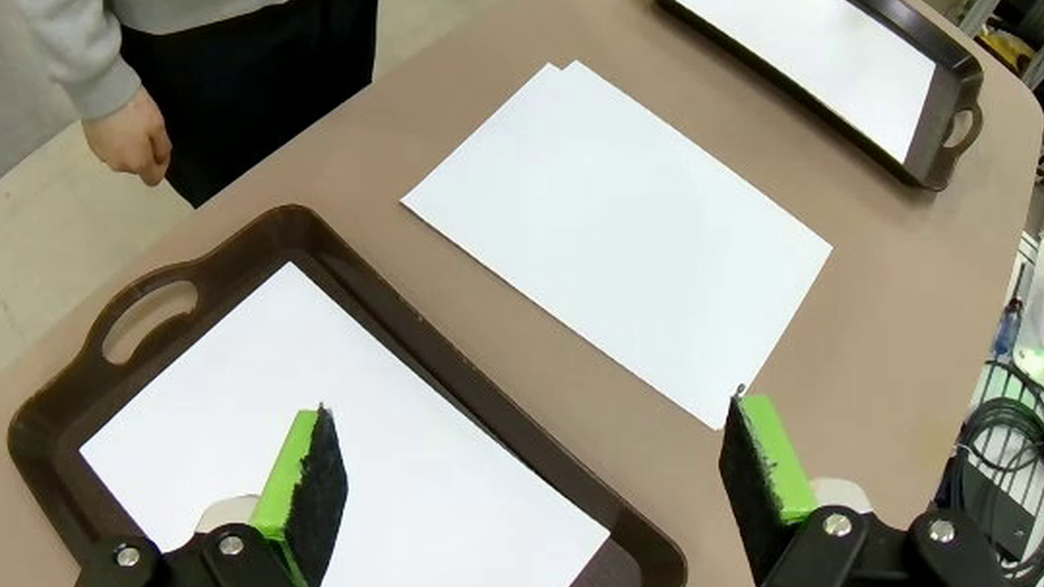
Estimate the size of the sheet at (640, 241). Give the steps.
Actual span: about 30.3 cm
Edges: (482, 125), (776, 341)
Span in the image = sqrt((776 - 482)^2 + (341 - 125)^2) = 365 px
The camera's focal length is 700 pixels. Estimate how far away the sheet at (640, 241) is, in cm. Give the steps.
Depth = focal length * actual span / span in the image = 700 * 30.3 / 365 = 58.1 cm
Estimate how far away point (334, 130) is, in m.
0.571
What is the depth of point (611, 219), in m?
0.564
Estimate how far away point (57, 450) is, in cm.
38.8
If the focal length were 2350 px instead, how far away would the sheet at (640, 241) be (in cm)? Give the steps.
Depth = focal length * actual span / span in the image = 2350 * 30.3 / 365 = 195.1 cm
